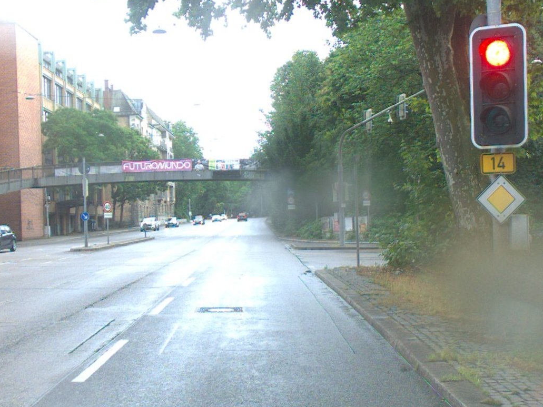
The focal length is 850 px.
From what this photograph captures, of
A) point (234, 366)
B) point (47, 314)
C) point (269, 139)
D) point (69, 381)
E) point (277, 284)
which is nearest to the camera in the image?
point (69, 381)

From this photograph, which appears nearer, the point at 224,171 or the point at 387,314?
the point at 387,314

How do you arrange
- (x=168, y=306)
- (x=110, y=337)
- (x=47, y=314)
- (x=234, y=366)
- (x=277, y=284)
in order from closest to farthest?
(x=234, y=366) → (x=110, y=337) → (x=47, y=314) → (x=168, y=306) → (x=277, y=284)

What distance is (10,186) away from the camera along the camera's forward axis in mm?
67564

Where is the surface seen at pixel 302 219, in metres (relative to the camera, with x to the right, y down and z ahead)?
(2.26, 1.14, 62.66)

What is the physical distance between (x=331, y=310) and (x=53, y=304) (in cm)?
530

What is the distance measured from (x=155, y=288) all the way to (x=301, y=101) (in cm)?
5358

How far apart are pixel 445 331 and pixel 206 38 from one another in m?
16.9

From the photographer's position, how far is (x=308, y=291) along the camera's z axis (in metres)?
17.6

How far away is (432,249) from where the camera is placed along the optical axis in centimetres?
2339

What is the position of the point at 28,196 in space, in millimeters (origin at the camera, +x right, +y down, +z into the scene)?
(-22714, -649, 78979)

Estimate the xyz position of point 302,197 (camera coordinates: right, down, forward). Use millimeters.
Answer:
(2244, -429, 61926)

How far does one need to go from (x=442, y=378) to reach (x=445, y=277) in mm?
11651

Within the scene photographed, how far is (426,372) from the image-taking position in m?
8.41

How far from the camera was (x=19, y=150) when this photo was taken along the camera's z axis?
77236mm

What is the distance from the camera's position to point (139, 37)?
1919 centimetres

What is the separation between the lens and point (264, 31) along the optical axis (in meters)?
27.8

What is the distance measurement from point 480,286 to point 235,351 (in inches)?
299

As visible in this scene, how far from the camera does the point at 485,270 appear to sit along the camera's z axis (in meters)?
21.0

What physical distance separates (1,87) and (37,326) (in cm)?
6937

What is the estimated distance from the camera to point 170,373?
859 centimetres

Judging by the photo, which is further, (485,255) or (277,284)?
(485,255)
